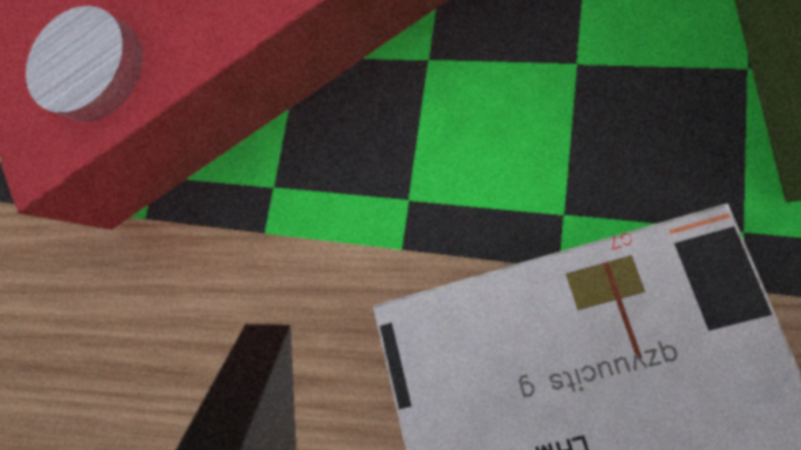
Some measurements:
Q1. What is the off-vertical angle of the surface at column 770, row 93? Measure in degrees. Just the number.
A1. 0

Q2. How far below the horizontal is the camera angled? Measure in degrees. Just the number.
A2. 72

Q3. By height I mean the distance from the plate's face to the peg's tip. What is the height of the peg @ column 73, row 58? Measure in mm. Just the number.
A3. 8

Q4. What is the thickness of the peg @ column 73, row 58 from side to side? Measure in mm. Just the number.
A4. 34

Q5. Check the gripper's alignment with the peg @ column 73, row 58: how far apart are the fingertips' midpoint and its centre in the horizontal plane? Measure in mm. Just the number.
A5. 166

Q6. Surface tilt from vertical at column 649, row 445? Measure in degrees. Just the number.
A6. 90

